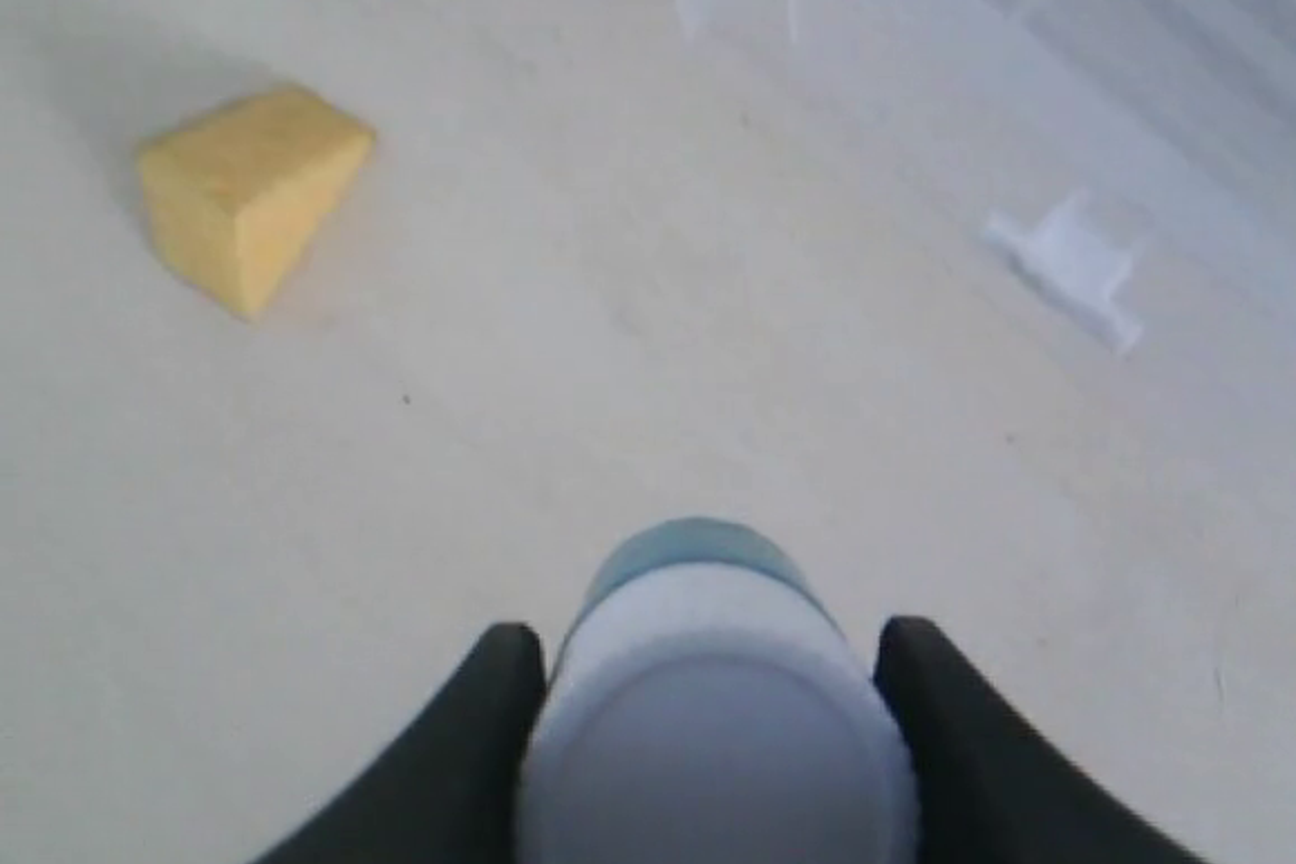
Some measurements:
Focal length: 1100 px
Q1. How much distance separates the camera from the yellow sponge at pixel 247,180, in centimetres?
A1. roughly 31.9 centimetres

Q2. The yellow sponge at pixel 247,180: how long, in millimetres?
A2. roughly 71 millimetres

